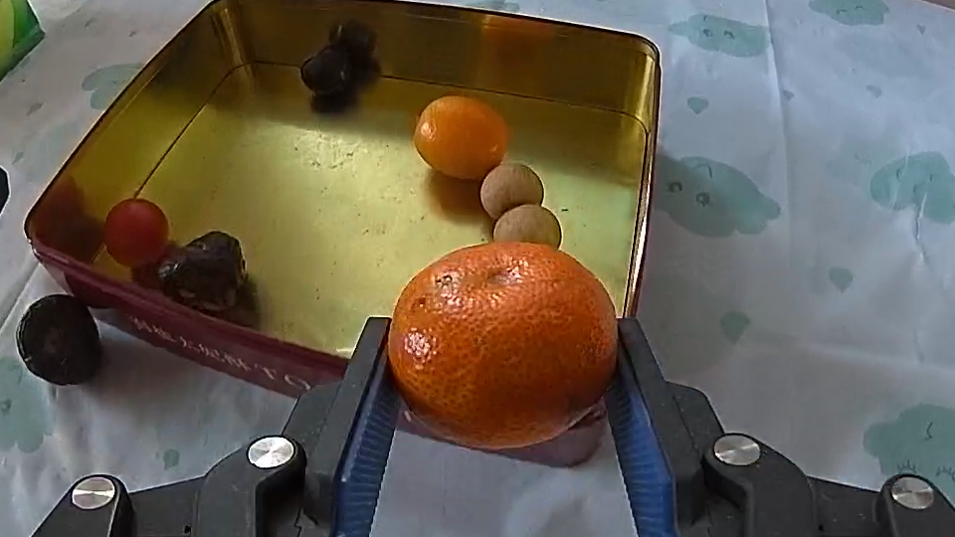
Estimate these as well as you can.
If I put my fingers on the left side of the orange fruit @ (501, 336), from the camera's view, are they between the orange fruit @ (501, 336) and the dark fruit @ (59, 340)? yes
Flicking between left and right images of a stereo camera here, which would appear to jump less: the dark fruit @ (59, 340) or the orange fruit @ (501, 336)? the dark fruit
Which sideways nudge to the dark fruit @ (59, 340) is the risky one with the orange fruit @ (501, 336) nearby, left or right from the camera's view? right
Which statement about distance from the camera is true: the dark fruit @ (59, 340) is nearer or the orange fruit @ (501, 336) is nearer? the orange fruit is nearer
